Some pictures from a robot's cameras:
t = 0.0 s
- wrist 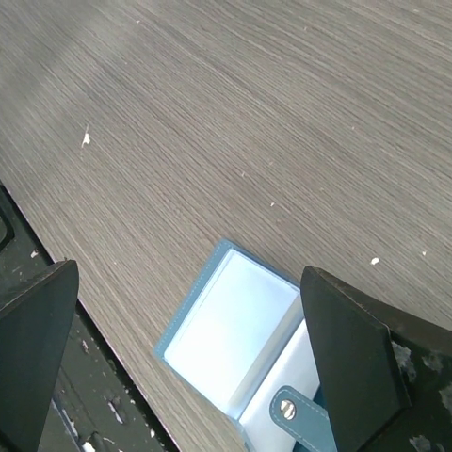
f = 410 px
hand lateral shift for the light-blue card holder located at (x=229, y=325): 1.1 inches right
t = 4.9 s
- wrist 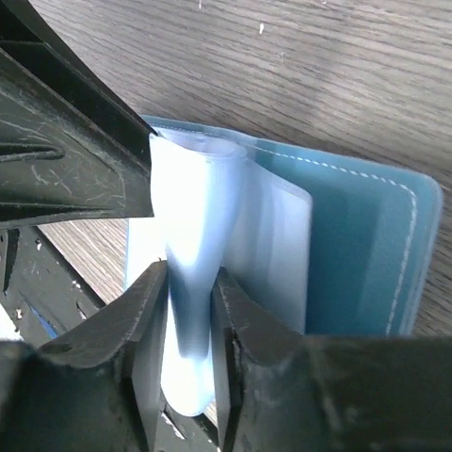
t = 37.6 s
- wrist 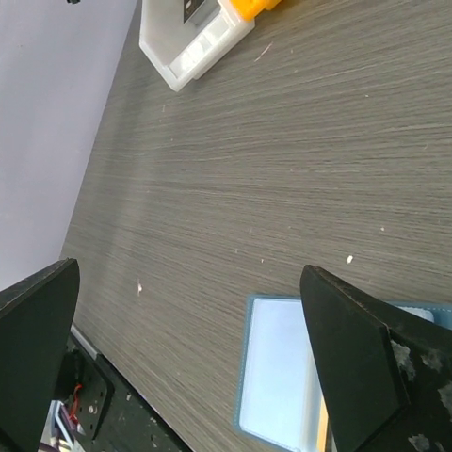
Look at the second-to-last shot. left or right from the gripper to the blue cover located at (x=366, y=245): Right
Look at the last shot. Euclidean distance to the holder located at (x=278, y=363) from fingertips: 6.6 inches
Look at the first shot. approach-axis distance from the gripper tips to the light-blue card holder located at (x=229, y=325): 1.8 inches
